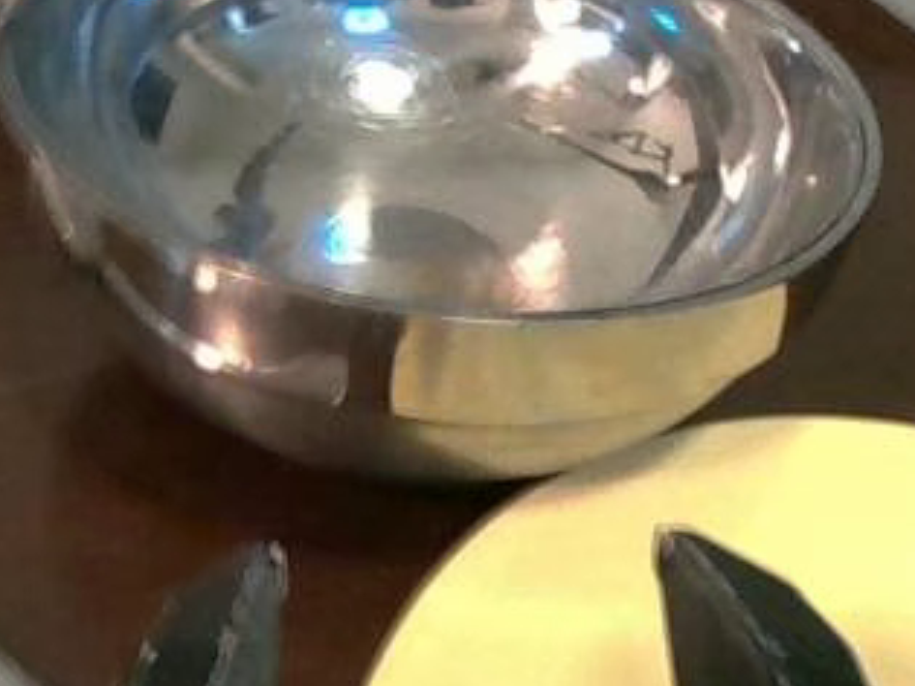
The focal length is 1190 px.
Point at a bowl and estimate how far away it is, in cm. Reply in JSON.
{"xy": [442, 178], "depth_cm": 26.6}
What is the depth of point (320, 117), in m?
0.270
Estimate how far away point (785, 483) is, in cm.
22.2
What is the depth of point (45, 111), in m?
0.221
